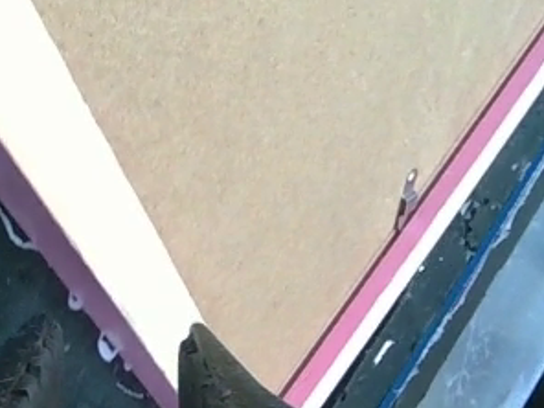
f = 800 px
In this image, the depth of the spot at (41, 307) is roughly 0.160 m.
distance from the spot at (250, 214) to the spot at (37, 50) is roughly 0.094 m
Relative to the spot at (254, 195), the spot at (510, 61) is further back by 0.120 m.
